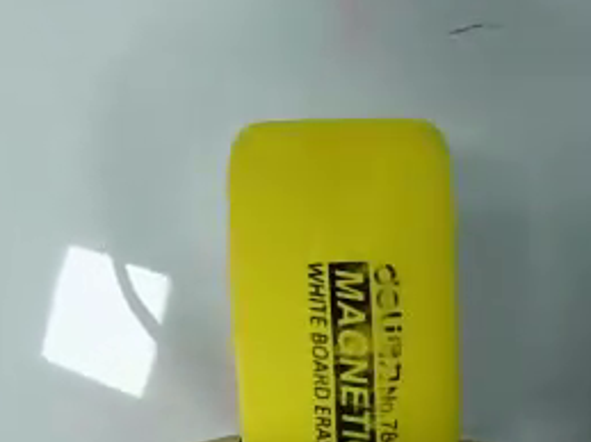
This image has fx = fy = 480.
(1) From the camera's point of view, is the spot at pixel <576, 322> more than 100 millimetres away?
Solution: Yep
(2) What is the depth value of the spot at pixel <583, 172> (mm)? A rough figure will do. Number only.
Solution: 168
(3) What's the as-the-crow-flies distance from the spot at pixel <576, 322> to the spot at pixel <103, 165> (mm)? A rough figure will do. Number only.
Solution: 197
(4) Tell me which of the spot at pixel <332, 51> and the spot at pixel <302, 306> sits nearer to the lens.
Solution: spot at pixel <302, 306>
